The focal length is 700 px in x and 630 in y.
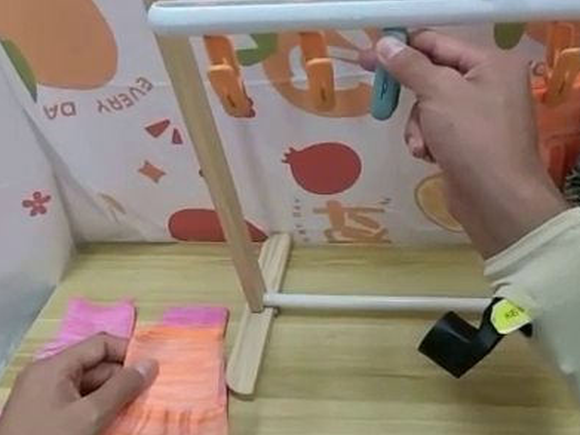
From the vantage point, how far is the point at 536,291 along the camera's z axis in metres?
0.304

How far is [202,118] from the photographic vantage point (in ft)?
1.645

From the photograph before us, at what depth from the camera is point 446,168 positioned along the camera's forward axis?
34.6 centimetres

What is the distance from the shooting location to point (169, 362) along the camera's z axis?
482 millimetres

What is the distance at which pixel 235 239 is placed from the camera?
0.596 metres

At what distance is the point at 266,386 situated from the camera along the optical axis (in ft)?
2.055

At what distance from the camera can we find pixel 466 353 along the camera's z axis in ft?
1.046

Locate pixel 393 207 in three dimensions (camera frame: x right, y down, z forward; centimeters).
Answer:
(10.6, -1.2, 70.9)

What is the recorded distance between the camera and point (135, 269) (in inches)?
30.99

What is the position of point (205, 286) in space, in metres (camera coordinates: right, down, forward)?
(-0.088, 0.080, 0.749)

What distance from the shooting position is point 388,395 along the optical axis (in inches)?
23.56
